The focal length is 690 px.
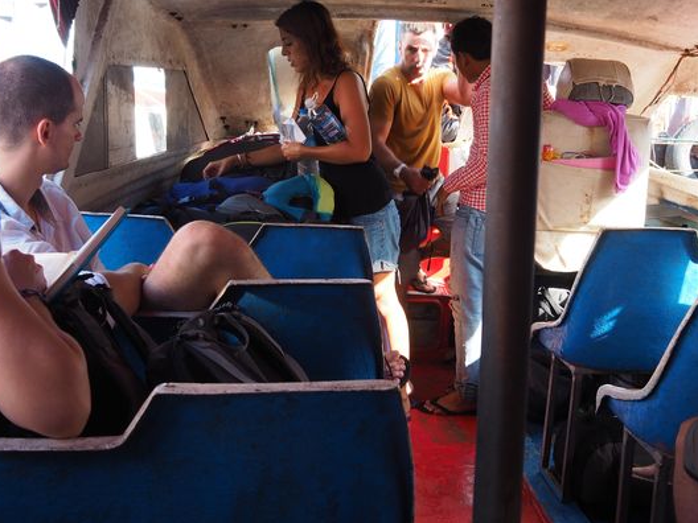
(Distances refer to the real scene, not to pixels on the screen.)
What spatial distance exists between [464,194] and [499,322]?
228 cm

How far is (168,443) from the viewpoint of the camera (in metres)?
0.95

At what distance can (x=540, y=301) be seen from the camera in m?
3.52

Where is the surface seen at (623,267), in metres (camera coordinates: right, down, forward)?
(0.91, 0.02, 2.26)

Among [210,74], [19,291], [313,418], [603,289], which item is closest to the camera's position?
[313,418]

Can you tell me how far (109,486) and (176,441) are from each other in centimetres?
11

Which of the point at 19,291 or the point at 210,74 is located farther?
the point at 210,74

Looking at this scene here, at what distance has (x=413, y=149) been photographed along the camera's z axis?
347 centimetres

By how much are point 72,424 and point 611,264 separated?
1.79 m

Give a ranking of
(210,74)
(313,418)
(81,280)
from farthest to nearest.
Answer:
1. (210,74)
2. (81,280)
3. (313,418)

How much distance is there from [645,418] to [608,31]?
2.87 meters

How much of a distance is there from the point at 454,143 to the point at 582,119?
2.61 m

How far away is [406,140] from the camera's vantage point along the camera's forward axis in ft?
11.3

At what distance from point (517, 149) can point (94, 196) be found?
261cm

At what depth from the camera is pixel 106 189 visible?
313cm

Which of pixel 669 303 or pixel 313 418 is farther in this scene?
pixel 669 303

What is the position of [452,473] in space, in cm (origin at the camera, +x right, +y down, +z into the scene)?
(40, 82, 265)

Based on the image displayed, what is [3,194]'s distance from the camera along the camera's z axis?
5.89 ft

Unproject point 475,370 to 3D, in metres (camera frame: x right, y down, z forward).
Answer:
(0.58, 0.50, 3.13)

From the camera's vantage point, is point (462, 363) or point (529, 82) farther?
point (462, 363)

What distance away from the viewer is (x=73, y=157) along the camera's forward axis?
2.75 metres

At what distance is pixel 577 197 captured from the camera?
9.97ft

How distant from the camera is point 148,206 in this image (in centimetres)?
312
